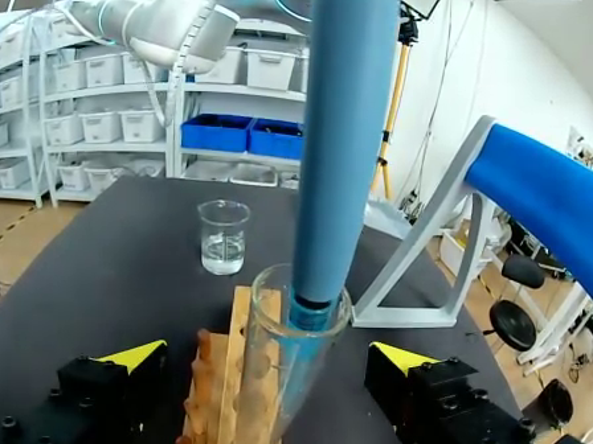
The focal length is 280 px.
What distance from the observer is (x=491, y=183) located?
196 millimetres

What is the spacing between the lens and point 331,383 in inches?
9.60

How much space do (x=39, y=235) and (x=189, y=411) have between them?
215.2 cm

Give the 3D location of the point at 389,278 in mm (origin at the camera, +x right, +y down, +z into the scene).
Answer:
(102, 59, 287)

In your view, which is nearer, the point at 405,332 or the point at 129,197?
the point at 405,332

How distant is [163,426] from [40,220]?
2352mm

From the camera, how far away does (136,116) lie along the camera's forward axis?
154.9 centimetres

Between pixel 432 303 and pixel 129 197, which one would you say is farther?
pixel 129 197

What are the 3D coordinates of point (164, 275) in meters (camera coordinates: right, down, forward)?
(-0.173, 0.069, 0.334)

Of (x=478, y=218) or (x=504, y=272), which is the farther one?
(x=504, y=272)

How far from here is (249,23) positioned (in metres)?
1.313

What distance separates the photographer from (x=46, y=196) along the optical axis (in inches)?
72.81

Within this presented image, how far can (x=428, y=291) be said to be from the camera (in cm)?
40.7

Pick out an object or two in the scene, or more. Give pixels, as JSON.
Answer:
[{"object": "test tube", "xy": [268, 389]}]

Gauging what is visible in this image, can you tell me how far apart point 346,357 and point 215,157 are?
202.9 cm

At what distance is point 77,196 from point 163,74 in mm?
1177

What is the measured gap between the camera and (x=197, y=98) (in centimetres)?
194.7

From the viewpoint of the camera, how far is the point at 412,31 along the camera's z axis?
1374 mm
